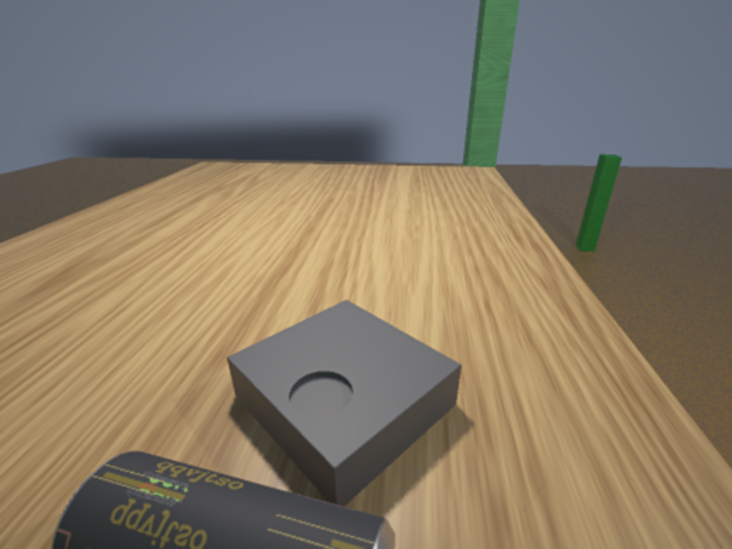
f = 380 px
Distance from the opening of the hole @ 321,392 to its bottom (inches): 0.2
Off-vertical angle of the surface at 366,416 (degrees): 90
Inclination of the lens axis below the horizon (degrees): 28
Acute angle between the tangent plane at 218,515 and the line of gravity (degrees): 89
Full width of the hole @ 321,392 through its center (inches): 1.5
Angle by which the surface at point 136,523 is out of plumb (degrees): 67
